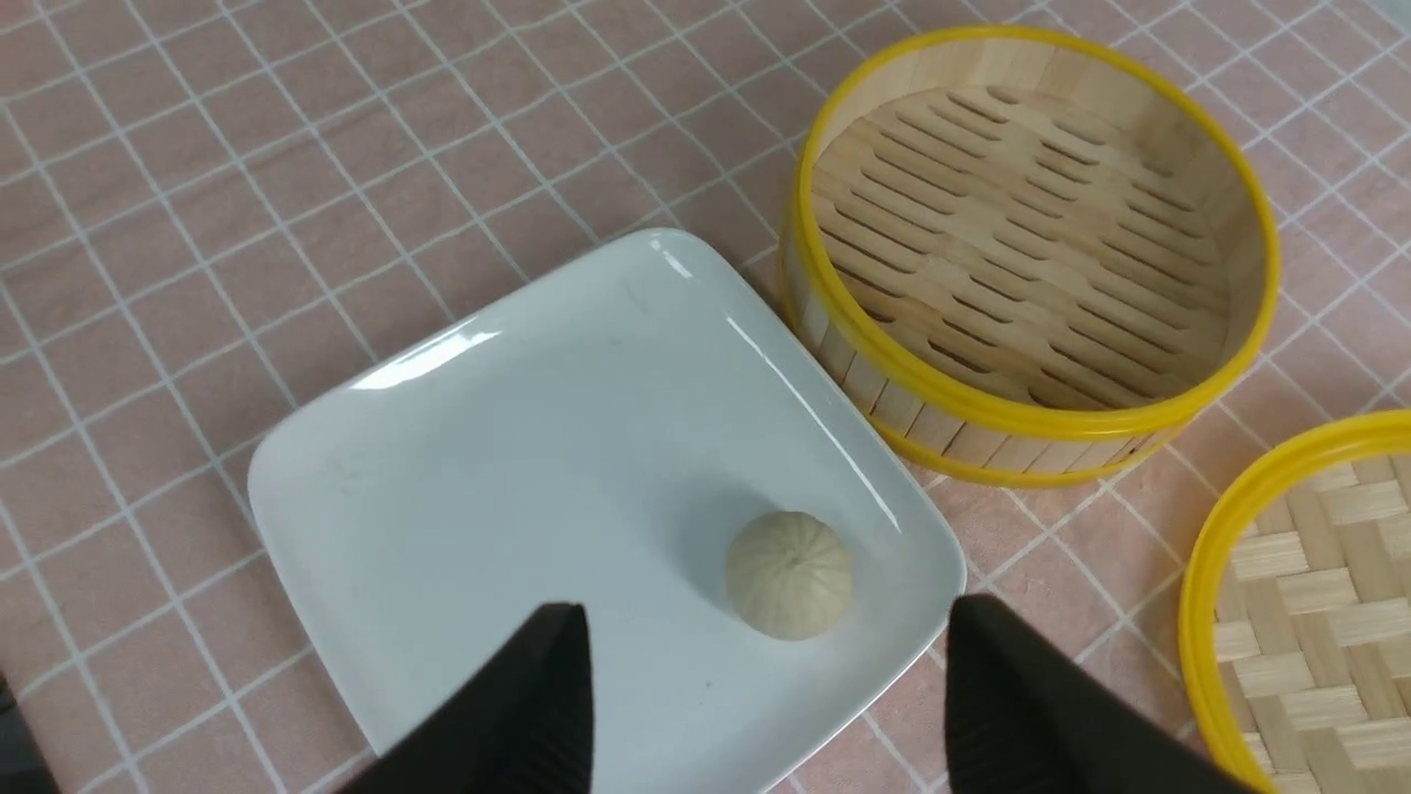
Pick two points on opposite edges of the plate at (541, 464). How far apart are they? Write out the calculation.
Actual size ≈ 24.6 cm
Edge pixels: (345, 701), (861, 418)
Apparent size = √((861 - 345)² + (701 - 418)²) = 589 px
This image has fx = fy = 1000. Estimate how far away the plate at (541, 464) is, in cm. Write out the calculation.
Distance from the camera = focal length · actual size / apparent size = 1000 · 24.6 / 589 = 41.8 cm
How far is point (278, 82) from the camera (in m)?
0.545
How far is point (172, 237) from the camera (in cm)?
49.6
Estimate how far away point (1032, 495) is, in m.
0.467
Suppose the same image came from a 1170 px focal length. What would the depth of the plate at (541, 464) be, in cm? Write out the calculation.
Distance from the camera = focal length · actual size / apparent size = 1170 · 24.6 / 589 = 48.9 cm
